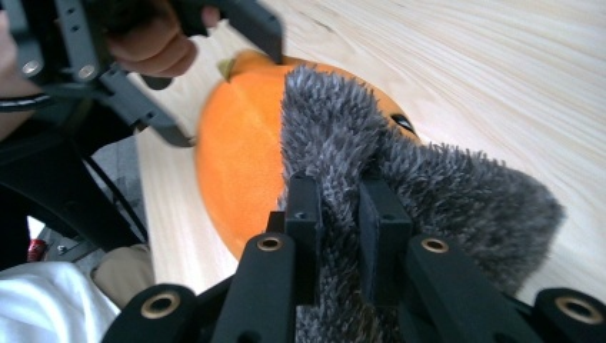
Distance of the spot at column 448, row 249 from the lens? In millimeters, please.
Looks like 66 mm.

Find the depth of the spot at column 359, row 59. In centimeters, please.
32.2 cm.

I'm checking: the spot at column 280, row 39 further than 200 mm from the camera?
No

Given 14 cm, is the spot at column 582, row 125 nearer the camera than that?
No

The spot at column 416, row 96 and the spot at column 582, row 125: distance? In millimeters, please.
My estimate is 112 mm.

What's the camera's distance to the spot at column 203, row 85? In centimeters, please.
Somewhere near 38.8 cm.

